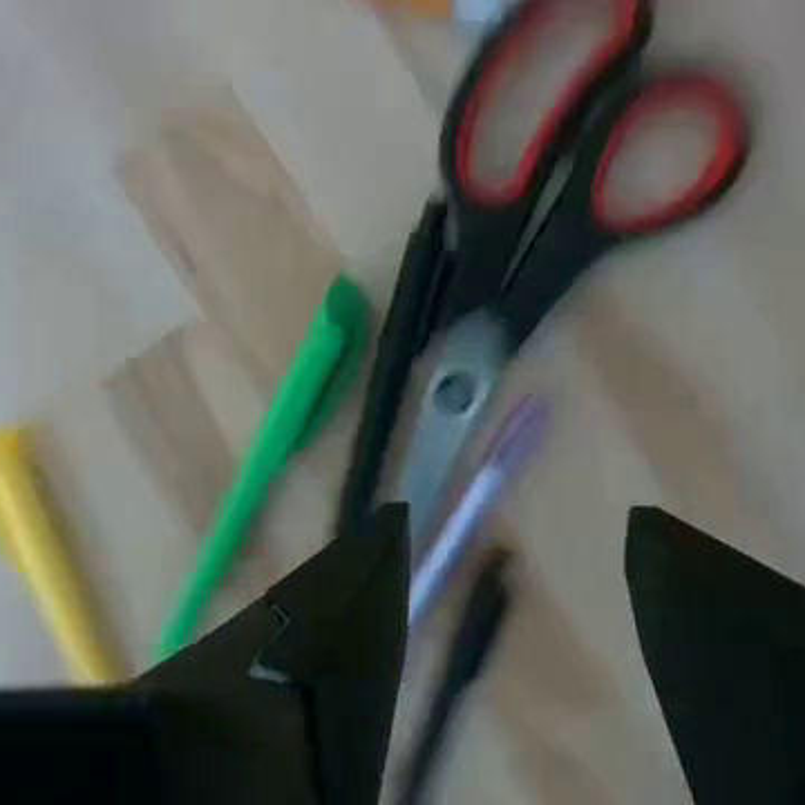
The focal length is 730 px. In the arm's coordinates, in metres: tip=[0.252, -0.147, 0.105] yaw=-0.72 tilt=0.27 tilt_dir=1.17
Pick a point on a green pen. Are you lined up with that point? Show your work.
Green pen: pixel (271, 457)
Where the gripper would land: (520, 442)
Offset right in the image ≈ -0.073 m
Offset up in the image ≈ -0.004 m
Image right, in the arm's axes = (cos(yaw), sin(yaw)) = (cos(-0.72), sin(-0.72)) = (0.752, -0.659)
Image up, in the arm's axes = (-sin(yaw), cos(yaw)) = (0.659, 0.752)
Move = offset right · image right + offset up · image up = -0.073 · (0.752, -0.659) + (-0.004) · (0.659, 0.752) = (-0.058, 0.045) m
Goal = tip + move = (0.252, -0.147) + (-0.058, 0.045) = (0.194, -0.102) m
Length of the move = √((-0.058)² + 0.045²) = 0.073 m
Lined up (within 0.02 m)? 0.073 ≥ 0.02, so no
